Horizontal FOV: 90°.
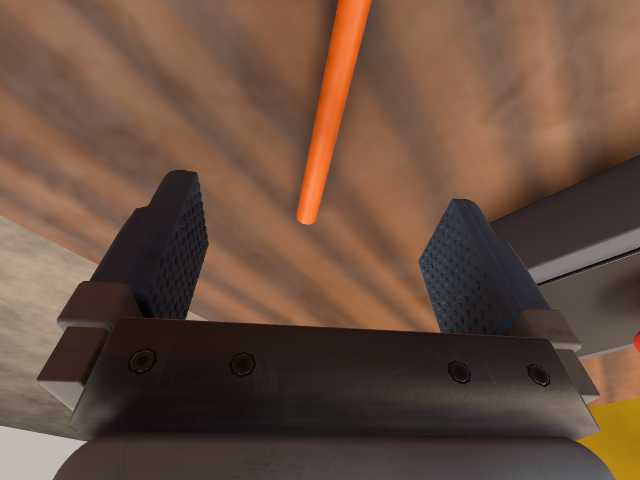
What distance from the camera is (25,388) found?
2570mm

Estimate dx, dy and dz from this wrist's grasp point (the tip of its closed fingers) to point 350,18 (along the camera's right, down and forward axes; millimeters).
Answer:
(12, -88, 6)

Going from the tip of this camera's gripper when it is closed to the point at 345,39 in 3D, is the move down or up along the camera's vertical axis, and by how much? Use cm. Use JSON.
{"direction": "up", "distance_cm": 8.2}

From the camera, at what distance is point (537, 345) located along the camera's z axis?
0.072 m

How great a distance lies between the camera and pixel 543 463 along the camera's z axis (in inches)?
2.15

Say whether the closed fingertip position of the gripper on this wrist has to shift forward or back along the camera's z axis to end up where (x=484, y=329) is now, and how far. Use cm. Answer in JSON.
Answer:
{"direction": "back", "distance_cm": 3.4}

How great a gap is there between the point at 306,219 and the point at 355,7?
0.120 m

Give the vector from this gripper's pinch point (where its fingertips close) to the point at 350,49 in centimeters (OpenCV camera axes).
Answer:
(1.2, -7.9, 1.4)

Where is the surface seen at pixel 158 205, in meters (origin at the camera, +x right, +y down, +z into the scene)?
(-0.049, -0.010, 0.096)

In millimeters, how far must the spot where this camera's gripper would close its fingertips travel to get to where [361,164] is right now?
86

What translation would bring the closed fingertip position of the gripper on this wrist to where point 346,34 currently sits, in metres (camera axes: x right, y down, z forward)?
(0.010, -0.083, 0.010)

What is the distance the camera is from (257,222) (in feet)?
0.774

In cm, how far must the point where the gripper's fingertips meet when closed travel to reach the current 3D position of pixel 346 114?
8.1

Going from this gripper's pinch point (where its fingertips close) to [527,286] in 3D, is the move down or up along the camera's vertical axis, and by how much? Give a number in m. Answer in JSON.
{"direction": "down", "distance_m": 0.021}

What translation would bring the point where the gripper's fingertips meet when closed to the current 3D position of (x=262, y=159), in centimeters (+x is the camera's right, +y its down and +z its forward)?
(-3.7, -4.3, 6.8)

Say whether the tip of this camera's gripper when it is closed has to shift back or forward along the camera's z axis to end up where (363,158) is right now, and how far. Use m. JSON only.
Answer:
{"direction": "forward", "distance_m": 0.069}

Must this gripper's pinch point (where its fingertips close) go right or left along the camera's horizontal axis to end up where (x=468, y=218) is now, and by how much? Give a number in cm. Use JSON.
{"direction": "right", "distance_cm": 5.2}

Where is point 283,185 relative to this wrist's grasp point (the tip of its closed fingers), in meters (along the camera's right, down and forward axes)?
(-0.026, -0.029, 0.082)
